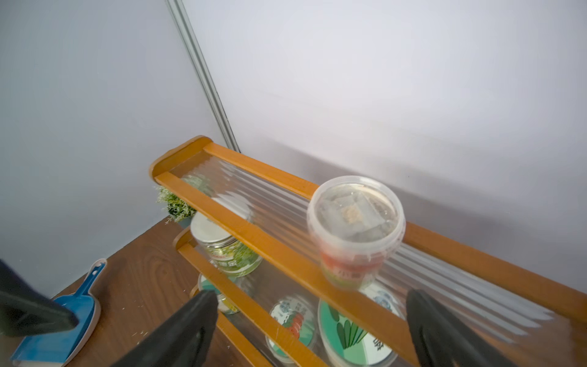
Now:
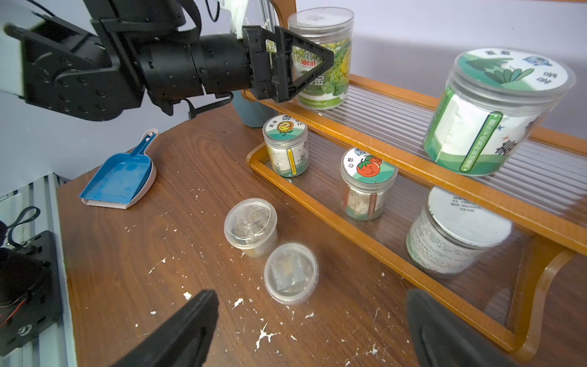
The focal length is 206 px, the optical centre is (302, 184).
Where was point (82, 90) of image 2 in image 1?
moved
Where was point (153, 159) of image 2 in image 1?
[99, 294]
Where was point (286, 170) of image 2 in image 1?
[226, 310]
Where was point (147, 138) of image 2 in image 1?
[94, 270]
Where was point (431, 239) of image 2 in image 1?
out of view
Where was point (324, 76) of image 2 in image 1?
[235, 259]
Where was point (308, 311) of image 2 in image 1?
out of view
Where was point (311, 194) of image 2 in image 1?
[252, 332]
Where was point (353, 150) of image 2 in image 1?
[279, 305]
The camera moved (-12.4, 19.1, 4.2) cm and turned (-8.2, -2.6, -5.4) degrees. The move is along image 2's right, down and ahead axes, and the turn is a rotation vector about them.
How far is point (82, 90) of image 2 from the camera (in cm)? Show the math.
Same point in image 1: it moved, so can't triangulate
Depth by eye ≈ 19.6 cm
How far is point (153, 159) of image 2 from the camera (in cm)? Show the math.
Same point in image 1: (99, 294)
Lens distortion: small, but non-square pixels can throw off triangulation
Depth by eye ≈ 54.1 cm
